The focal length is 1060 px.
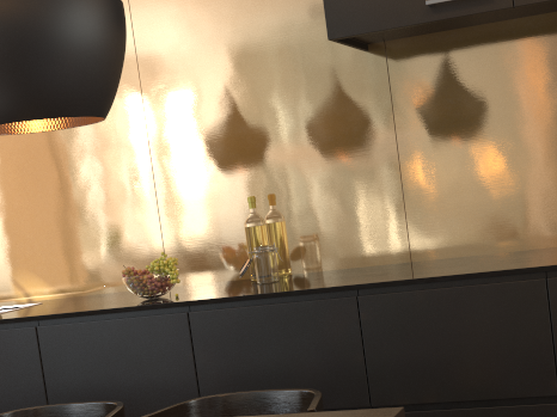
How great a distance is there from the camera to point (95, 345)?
3.88 metres

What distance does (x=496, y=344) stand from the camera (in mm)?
3360

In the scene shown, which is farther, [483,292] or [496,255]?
[496,255]

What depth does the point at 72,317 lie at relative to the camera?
155 inches

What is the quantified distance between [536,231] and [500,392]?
33.3 inches

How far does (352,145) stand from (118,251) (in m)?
1.15

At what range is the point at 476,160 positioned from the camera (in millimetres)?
4054

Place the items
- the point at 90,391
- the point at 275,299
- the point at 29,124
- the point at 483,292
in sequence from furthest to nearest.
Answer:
1. the point at 90,391
2. the point at 275,299
3. the point at 483,292
4. the point at 29,124

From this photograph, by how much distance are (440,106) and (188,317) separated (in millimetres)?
1272

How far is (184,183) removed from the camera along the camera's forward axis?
4.49 metres

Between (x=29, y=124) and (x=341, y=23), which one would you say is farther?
(x=341, y=23)

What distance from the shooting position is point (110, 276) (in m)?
4.64

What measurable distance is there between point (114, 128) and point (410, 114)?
4.27ft

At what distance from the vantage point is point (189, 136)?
447 centimetres

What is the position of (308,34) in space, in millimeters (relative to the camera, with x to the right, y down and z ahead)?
(124, -691, 4267)

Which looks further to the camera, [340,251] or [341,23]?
[340,251]

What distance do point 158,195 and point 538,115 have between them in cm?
162

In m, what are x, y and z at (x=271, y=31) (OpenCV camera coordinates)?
(-0.02, -0.71, 4.32)

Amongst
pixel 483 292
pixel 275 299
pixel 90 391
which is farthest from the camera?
pixel 90 391

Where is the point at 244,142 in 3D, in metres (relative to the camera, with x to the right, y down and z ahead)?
(-0.14, -0.27, 4.39)

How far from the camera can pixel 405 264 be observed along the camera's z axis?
408cm

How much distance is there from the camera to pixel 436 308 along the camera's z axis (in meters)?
3.42

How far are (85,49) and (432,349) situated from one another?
1808mm
